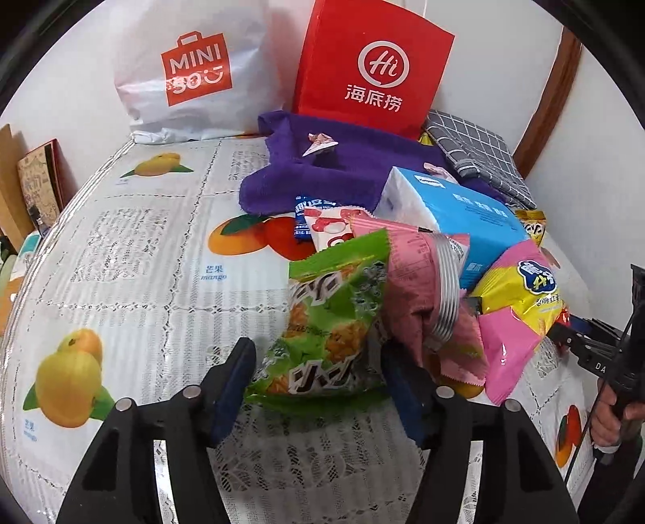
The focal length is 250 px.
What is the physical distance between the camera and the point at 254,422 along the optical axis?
9.6 cm

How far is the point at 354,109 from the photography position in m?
0.32

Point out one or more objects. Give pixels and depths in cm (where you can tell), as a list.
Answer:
- pink-and-yellow bag [516,306]: 12.8 cm
- white Miniso bag [190,73]
- pink packet [419,290]: 9.5 cm
- green snack bag [323,323]: 9.0 cm
- fruit-print tablecloth [141,250]: 14.5 cm
- purple towel [323,169]: 19.0 cm

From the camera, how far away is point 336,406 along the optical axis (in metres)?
0.11

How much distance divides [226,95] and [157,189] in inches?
6.52

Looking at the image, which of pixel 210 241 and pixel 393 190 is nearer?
pixel 210 241

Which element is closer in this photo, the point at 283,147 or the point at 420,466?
the point at 420,466

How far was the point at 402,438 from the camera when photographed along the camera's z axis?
101 mm

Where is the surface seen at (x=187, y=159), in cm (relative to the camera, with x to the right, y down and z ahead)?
(-15.3, -14.2, 23.8)

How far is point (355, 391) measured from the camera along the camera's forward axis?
0.337 feet

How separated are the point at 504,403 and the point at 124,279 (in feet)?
0.69

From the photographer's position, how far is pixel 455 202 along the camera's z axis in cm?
15.9

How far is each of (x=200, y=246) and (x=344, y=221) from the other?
0.10 metres

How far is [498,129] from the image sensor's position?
455 mm

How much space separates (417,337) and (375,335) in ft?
0.06

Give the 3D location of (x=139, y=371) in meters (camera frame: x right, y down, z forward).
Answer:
(-0.092, 0.047, 0.097)

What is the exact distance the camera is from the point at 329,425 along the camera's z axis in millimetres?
102

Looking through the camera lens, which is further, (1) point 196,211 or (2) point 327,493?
(1) point 196,211
